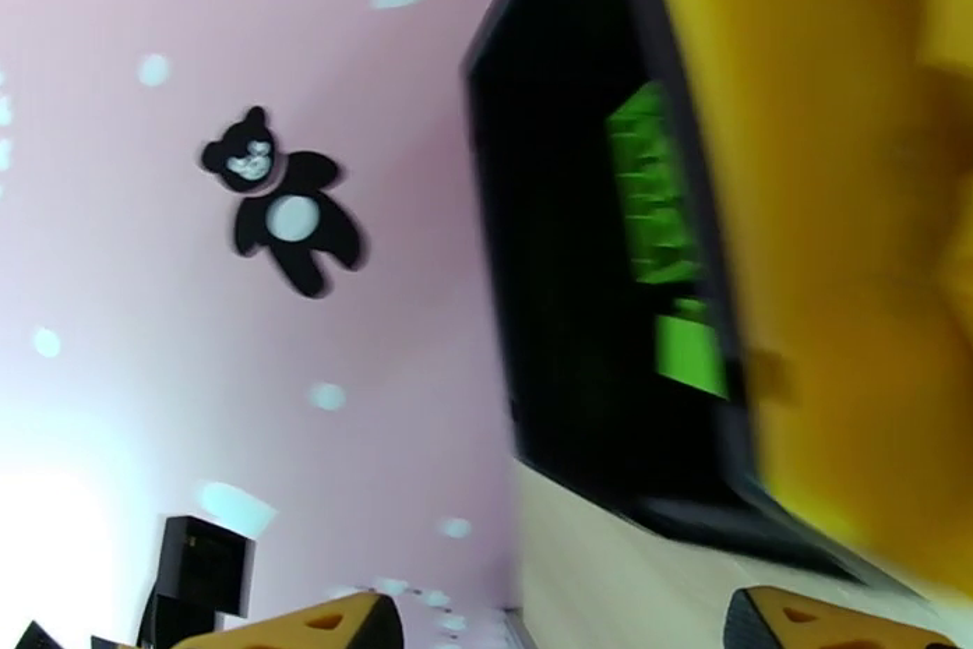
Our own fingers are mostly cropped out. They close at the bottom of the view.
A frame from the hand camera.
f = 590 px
If you want to line up with the yellow bin at (817, 240), is it a left or a right move?
(1) right
(2) left
=> (1)
how far away is the black bin at (577, 257) from the camera in this shot
(1) 0.04 meters
(2) 0.07 meters
(3) 0.19 meters
(4) 0.12 meters
=> (3)
For the yellow bin at (817, 240), give the up-or-down offset from the gripper's boresight in the wrist image.
(1) down by 0.06 meters
(2) up by 0.06 meters
=> (2)
